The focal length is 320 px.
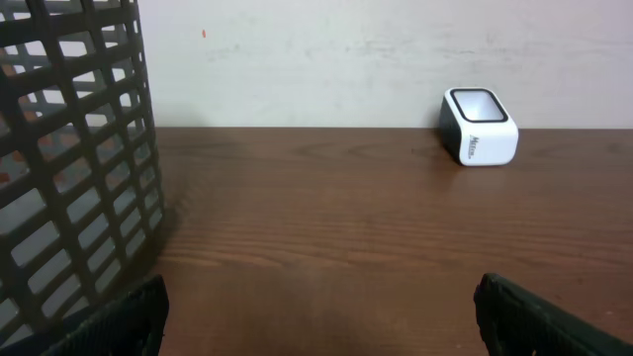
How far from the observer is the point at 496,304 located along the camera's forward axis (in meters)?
0.082

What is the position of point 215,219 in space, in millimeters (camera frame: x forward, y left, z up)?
(386, 125, -48)

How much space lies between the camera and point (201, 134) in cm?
59.0

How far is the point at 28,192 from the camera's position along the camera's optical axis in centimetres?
16.9

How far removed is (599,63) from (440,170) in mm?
374

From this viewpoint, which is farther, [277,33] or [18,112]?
[277,33]

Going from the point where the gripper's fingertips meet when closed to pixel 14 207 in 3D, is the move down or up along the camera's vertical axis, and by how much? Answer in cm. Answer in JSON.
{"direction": "up", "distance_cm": 1.9}

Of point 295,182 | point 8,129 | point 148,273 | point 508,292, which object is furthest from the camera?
point 295,182

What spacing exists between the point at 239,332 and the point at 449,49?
1.763ft

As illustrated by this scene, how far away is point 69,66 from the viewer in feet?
0.608

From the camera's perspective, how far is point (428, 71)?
57.1cm

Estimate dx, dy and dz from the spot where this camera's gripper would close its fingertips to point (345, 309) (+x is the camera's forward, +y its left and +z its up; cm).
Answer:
(18.5, -2.5, -8.0)

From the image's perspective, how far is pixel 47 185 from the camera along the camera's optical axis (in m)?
0.181

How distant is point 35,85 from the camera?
0.165 m

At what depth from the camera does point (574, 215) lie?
0.387m

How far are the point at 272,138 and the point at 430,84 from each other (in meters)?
0.303

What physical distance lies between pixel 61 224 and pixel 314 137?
420 millimetres

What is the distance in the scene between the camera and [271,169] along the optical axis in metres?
0.484

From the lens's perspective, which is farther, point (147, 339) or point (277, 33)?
point (277, 33)

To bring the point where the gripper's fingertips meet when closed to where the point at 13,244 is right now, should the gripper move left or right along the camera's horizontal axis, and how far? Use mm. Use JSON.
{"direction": "left", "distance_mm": 158}

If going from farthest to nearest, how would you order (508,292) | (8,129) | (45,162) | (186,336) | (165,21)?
(165,21) > (186,336) > (45,162) > (8,129) > (508,292)

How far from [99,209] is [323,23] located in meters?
0.448

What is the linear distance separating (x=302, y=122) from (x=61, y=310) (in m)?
0.481

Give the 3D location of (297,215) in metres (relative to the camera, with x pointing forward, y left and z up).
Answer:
(0.391, 0.026, -0.044)

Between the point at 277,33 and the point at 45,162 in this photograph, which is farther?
the point at 277,33

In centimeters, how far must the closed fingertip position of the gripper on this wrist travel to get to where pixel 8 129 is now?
17.1

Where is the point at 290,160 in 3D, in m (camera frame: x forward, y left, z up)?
(0.504, 0.044, 0.029)
